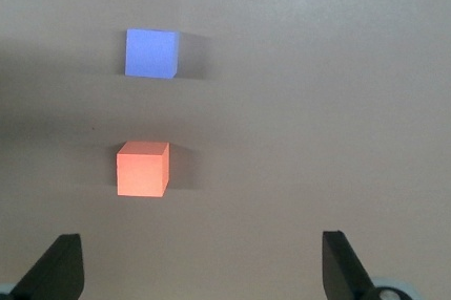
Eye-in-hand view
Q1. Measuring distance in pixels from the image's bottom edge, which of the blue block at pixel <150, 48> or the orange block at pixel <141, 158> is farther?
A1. The blue block.

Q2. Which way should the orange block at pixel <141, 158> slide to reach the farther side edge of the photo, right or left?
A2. Right.

